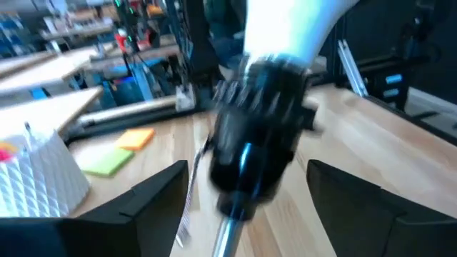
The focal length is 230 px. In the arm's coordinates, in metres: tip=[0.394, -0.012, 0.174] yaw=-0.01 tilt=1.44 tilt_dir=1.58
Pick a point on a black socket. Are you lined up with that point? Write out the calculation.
Black socket: at (258, 143)
Going straight down, the gripper lands at: (251, 170)
Gap right in the image ≈ 0.005 m
Gap up in the image ≈ 0.002 m
Image right, in the arm's axes = (cos(yaw), sin(yaw)) = (cos(-0.01), sin(-0.01)) = (1.000, -0.010)
Image up, in the arm's axes = (-sin(yaw), cos(yaw)) = (0.010, 1.000)
Move = gap right * image right + gap up * image up = 0.005 * (1.000, -0.010) + 0.002 * (0.010, 1.000) = (0.005, 0.002) m
Target = tip + move = (0.394, -0.012) + (0.005, 0.002) = (0.399, -0.010) m
Distance to move = sqrt(0.005^2 + 0.002^2) = 0.005 m
Lined up (within 0.02 m)? 0.005 < 0.02, so yes
